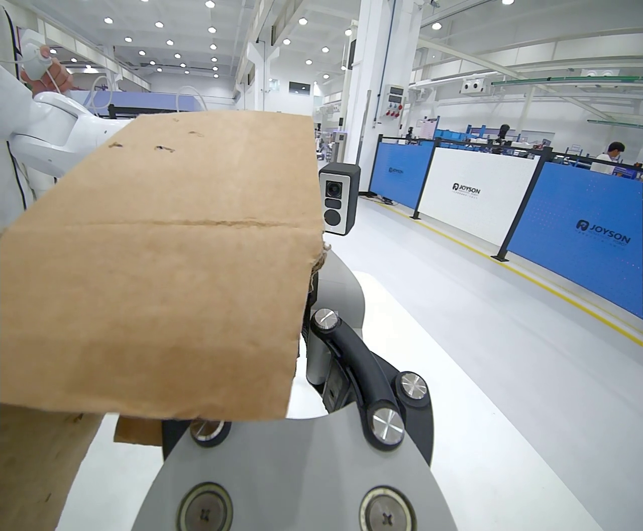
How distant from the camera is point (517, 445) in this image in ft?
1.02

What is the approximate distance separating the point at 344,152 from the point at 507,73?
343.6 cm

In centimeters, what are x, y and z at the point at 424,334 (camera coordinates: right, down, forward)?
(22.5, 14.3, 48.9)

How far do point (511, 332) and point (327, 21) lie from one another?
19.184 ft

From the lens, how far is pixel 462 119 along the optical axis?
496.0 centimetres

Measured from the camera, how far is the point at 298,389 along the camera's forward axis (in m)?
0.36

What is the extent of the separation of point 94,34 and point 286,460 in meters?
8.22

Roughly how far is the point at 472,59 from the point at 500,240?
387.0 cm

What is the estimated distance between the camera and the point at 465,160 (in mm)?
2769

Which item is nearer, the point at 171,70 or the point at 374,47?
the point at 374,47

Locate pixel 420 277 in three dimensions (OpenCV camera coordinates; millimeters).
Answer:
(895, 126, 2025)

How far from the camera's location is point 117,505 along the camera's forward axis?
0.23m

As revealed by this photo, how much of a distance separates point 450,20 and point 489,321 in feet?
18.59

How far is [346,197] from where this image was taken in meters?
0.23

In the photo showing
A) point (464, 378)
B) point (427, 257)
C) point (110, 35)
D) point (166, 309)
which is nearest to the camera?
point (166, 309)

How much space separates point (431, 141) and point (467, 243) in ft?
4.80

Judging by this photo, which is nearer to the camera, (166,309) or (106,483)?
(166,309)

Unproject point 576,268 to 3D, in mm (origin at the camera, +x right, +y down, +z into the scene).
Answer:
(2281, 37, 1973)

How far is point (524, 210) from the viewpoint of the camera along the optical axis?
228.5 centimetres

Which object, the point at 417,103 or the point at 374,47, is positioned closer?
the point at 374,47

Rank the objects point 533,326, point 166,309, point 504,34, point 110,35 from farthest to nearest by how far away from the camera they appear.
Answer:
point 110,35
point 504,34
point 533,326
point 166,309

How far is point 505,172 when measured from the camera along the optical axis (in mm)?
2405

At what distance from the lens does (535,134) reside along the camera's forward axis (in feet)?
13.36
